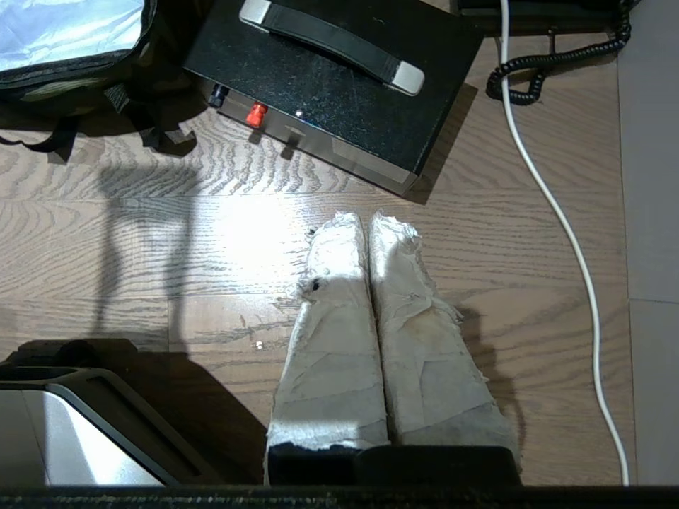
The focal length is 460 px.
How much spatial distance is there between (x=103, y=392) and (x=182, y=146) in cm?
35.1

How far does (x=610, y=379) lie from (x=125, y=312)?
0.654 meters

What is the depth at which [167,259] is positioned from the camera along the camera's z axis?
601 mm

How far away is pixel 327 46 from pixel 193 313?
370 millimetres

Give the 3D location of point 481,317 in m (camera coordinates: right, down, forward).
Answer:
(0.187, 0.083, 0.605)

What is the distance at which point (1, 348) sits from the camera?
1.936ft

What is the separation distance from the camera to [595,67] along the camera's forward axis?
0.617 m

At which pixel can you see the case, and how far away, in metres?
(337, 78), 0.461 metres

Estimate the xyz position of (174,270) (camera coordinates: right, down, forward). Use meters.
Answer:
(-0.222, 0.022, 0.600)

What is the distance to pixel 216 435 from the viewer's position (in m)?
0.592

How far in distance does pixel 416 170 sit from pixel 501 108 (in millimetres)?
234

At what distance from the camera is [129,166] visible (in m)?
0.605

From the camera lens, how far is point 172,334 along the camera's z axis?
59.6 centimetres

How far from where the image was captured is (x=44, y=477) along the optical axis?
1.095ft

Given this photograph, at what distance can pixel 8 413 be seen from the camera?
332mm
